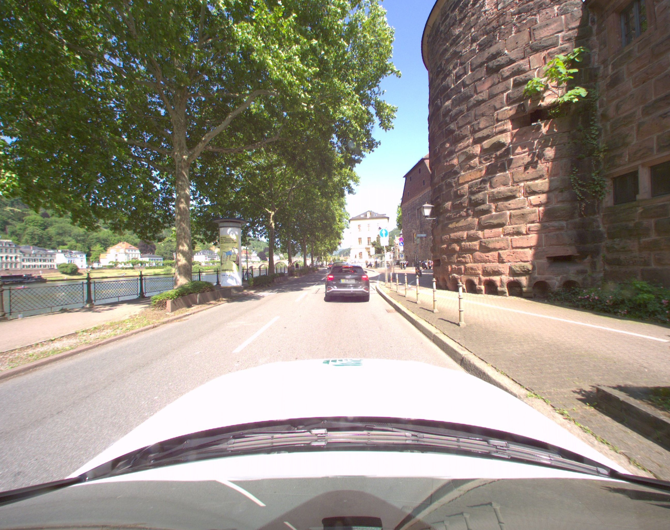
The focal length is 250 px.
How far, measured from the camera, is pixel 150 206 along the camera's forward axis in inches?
354

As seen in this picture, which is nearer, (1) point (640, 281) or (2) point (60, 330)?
(1) point (640, 281)

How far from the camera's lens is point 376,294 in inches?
473

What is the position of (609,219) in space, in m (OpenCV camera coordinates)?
(7.67, -1.24, 7.12)

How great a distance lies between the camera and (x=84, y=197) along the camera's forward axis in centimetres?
1132

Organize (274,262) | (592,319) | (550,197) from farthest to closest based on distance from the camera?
(274,262) > (550,197) > (592,319)

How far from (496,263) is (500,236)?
3.08ft

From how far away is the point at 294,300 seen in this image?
10.6 m

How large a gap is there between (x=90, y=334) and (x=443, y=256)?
11.7 metres

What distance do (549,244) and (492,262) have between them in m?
1.63

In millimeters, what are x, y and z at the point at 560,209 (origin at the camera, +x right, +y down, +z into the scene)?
(6694, -1629, 7622)

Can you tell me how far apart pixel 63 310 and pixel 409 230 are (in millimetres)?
53740

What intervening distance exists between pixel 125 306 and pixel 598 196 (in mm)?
16533

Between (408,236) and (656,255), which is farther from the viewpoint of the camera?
(408,236)

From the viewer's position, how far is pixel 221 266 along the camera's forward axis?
1468 cm

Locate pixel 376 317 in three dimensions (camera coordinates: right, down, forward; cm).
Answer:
(104, 151, 712)

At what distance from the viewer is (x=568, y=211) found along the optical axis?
753cm

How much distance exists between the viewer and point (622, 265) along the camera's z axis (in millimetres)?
6894

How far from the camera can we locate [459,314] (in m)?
6.17

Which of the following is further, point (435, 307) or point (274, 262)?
point (274, 262)

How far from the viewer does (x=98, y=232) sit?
912 cm

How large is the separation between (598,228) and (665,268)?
1.82m

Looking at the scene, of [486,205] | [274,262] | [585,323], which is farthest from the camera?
[274,262]
